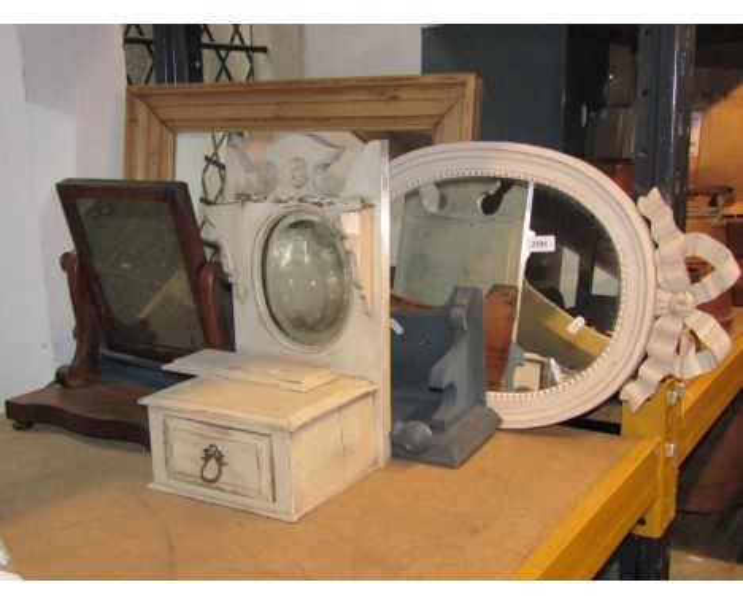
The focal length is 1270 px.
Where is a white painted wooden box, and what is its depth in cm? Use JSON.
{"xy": [262, 443], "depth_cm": 199.6}
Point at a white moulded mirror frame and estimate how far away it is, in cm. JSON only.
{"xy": [623, 243], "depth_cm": 226.5}
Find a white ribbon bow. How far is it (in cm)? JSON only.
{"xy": [681, 305], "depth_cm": 219.5}
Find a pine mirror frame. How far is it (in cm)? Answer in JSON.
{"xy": [299, 111], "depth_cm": 266.6}
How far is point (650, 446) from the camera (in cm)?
228.2
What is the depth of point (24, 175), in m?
2.59
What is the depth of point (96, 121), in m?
2.78
